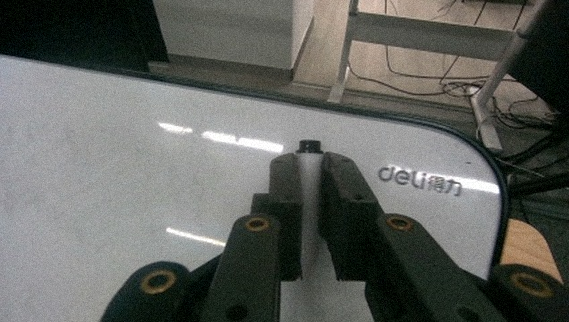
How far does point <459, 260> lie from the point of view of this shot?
10.4 cm
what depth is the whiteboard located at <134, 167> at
12.3 cm
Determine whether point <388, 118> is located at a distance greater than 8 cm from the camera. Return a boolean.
true
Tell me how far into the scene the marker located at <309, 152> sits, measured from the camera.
10.4 cm
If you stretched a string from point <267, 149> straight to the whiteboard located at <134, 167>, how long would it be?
5.8 cm
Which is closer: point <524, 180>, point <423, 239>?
point <423, 239>
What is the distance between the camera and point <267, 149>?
11.6 cm
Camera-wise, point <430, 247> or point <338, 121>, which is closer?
point <430, 247>
